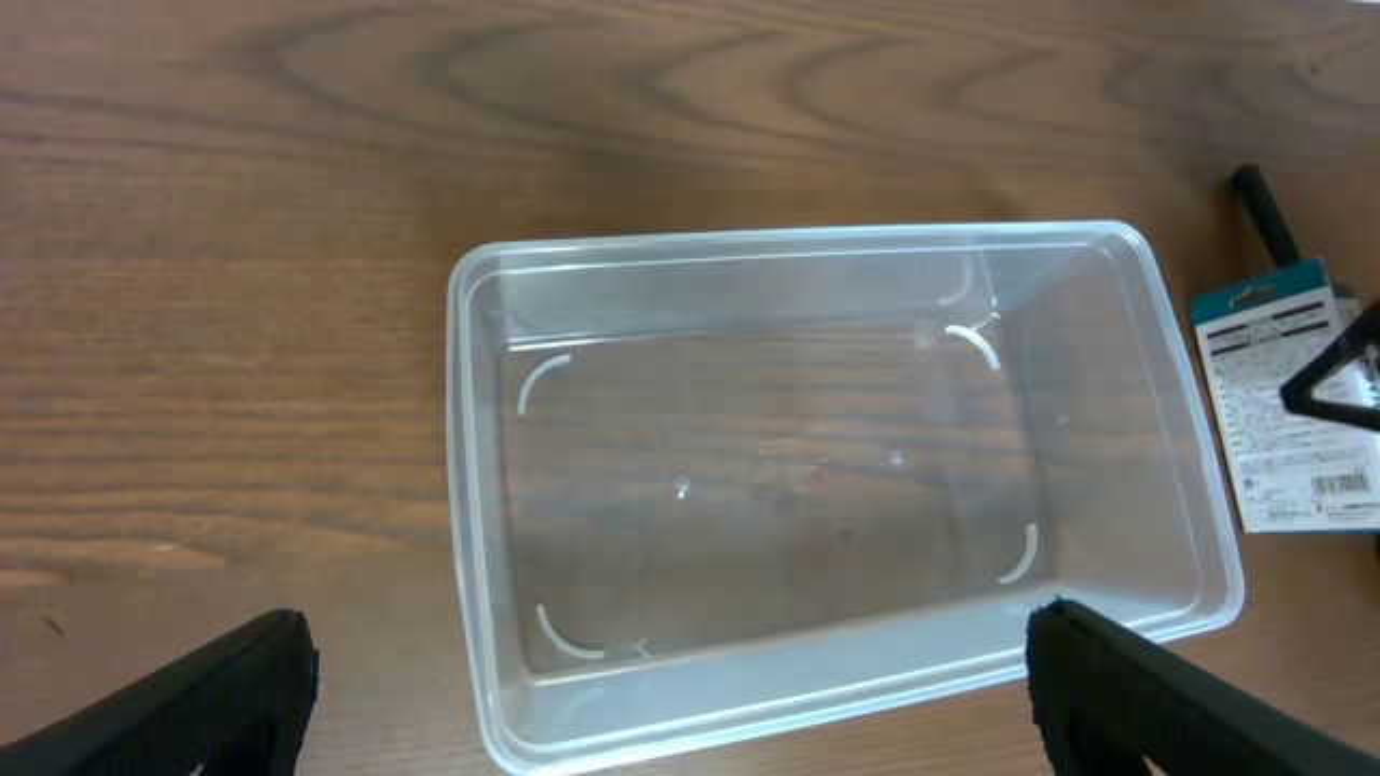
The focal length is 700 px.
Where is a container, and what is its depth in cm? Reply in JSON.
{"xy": [471, 496], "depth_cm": 23.6}
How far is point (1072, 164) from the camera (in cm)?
46.0
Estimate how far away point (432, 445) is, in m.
0.332
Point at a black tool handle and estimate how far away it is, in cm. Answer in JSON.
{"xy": [1262, 208], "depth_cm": 46.4}
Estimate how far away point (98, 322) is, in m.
0.312
